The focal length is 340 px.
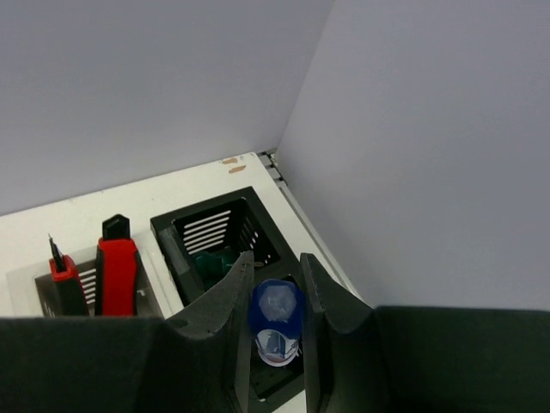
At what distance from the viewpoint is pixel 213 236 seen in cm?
37.1

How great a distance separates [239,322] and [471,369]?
0.245ft

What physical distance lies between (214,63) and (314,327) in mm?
359

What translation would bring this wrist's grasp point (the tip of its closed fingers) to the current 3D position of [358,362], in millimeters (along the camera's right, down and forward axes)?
(14, -1, -100)

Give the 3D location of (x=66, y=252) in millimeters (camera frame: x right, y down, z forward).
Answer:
(-246, 51, 388)

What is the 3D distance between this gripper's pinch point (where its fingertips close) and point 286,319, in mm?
30

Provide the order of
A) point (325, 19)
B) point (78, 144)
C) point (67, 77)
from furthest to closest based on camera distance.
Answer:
1. point (325, 19)
2. point (78, 144)
3. point (67, 77)

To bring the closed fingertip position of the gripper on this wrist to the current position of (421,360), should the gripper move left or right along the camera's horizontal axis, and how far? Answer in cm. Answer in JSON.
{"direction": "right", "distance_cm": 1.6}

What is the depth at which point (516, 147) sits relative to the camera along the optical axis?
28.9cm

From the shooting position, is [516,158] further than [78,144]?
No

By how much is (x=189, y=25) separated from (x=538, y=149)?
333 millimetres

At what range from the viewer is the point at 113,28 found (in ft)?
0.968

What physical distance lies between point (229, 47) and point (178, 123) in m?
0.112

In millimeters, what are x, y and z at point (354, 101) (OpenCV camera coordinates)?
(94, -133, 420)

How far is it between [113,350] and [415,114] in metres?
0.379

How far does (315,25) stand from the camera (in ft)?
1.349

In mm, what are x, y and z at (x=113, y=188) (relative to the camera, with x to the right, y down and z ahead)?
(-220, -26, 447)

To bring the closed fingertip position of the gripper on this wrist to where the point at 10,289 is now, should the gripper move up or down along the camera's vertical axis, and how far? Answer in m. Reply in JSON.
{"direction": "down", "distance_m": 0.035}

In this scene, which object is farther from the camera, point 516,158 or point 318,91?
point 318,91

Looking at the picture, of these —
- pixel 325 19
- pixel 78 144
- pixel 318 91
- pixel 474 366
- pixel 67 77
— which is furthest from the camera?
pixel 318 91

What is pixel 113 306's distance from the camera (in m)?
0.274

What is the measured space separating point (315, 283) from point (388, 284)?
0.387 meters

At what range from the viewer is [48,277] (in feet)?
0.823

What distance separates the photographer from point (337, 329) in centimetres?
6.6

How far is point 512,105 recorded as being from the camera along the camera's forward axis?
11.12 inches

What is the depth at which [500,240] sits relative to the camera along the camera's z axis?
12.65 inches

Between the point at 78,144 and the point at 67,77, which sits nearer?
the point at 67,77
